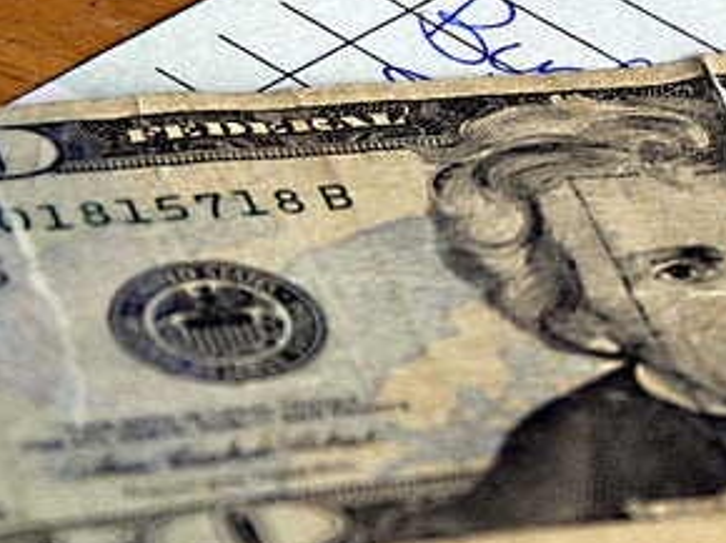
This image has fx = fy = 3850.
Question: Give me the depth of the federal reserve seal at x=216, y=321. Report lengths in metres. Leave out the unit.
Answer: 0.329

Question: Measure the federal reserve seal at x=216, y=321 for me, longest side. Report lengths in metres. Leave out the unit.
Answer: 0.019

